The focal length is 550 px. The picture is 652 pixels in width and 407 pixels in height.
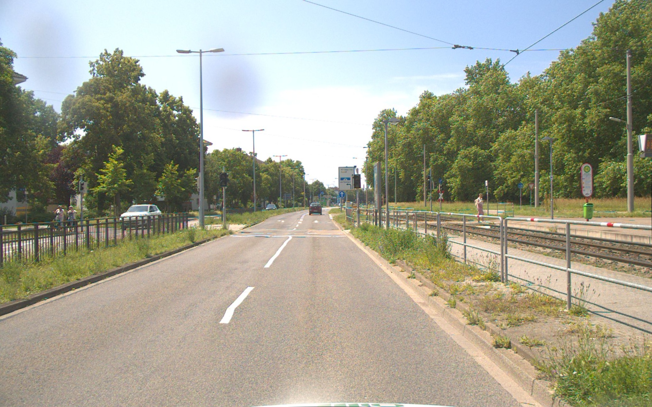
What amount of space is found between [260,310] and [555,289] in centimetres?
417

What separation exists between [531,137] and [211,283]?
6855 centimetres

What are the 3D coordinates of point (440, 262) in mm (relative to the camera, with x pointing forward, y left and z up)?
(10879, -2170, -1172)

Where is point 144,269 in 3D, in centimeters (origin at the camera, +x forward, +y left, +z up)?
(1248, 424, -150)

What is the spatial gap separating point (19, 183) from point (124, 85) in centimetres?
1958

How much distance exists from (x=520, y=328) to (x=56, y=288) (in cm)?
736

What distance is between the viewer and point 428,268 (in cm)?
1022

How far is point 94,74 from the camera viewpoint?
58.4 metres

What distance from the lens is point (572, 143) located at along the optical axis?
214ft

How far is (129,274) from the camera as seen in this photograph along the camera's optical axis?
11.6 m

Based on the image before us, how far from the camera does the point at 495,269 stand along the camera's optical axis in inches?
351

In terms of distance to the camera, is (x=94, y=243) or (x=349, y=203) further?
(x=349, y=203)

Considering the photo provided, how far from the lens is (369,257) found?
1476 cm

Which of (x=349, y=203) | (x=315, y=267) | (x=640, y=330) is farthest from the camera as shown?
(x=349, y=203)

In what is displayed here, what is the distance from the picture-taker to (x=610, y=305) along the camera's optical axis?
256 inches

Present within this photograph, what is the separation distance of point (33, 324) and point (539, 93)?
256ft

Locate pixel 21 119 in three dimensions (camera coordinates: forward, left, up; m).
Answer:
(34.02, 19.25, 4.77)

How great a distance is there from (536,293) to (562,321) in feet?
4.08

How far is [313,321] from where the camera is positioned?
22.9ft

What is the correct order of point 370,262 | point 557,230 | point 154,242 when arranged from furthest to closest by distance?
point 557,230
point 154,242
point 370,262

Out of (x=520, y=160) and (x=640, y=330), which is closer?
(x=640, y=330)

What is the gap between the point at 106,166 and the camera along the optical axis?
54.1 meters

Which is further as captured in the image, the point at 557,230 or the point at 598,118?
the point at 598,118
